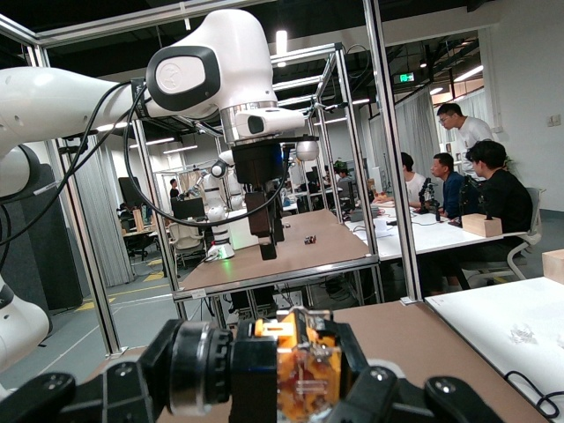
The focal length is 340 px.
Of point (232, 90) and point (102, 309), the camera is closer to point (232, 90).
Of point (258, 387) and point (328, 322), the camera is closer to point (258, 387).
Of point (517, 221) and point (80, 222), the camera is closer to point (80, 222).
